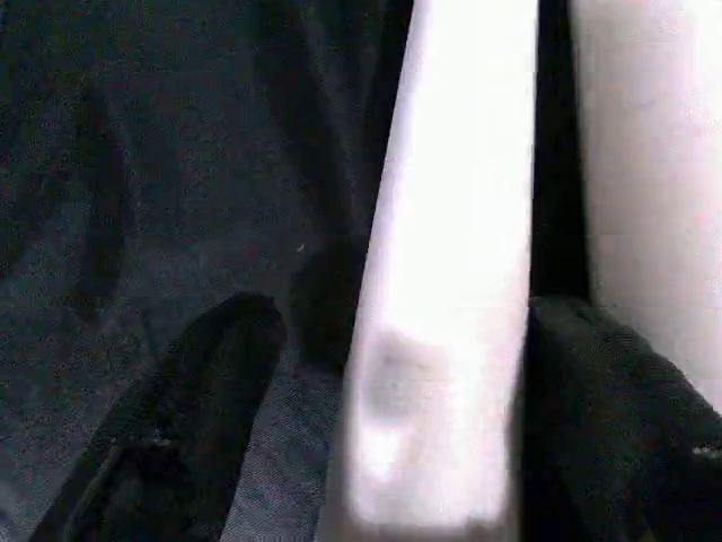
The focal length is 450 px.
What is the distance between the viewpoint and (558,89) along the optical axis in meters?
0.13

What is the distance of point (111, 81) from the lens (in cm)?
16.7

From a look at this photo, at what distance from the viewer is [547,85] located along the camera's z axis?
13.3 centimetres

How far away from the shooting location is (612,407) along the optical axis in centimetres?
6.5

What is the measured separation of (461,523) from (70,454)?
0.389 ft

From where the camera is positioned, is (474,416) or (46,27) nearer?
(474,416)

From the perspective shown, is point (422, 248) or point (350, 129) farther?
point (350, 129)

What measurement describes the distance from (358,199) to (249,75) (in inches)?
2.55

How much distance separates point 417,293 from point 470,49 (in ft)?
0.20

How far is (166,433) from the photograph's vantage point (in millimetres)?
61

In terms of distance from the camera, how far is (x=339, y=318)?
0.13m

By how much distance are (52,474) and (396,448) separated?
0.377 ft

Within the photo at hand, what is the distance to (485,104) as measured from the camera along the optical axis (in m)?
0.10

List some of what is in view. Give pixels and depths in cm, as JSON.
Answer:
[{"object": "loose leg", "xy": [451, 282], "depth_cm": 8.6}]

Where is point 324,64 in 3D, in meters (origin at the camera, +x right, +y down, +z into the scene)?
(-0.012, -0.073, 0.157)

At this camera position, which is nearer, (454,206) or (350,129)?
(454,206)

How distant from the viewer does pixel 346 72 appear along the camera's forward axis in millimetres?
155

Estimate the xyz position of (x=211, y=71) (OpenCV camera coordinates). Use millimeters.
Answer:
(-54, -74, 164)
